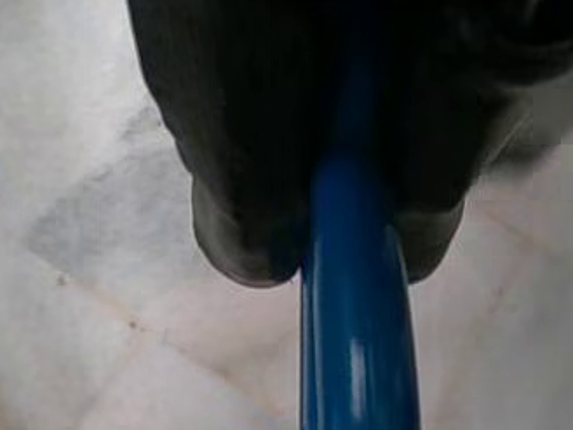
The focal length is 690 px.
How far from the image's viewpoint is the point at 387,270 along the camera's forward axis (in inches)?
2.56

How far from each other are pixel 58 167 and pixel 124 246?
95mm

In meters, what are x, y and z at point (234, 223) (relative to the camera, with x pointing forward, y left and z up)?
(0.078, 0.006, -0.001)

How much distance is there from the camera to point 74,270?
63.8cm

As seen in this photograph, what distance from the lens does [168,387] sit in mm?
620

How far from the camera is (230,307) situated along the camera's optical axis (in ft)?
2.040

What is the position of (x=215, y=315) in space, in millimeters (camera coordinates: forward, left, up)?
(622, 64, -92)

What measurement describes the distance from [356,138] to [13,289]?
633 mm

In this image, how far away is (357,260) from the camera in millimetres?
65

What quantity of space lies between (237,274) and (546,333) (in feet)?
1.838

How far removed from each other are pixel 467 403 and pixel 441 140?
57.1 centimetres

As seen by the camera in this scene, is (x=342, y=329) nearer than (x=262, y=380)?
Yes

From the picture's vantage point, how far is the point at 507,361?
0.594 metres

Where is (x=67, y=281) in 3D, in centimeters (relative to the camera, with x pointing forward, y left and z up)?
(63.8, 20.0, -6.1)

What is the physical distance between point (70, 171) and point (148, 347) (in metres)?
0.176

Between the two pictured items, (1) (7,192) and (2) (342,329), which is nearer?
(2) (342,329)

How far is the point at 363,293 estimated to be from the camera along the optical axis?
64 millimetres

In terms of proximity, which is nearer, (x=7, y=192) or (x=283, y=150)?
(x=283, y=150)

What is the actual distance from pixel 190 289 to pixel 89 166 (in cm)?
14.6

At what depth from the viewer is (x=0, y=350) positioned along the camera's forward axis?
638 mm

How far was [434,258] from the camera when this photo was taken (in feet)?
0.293
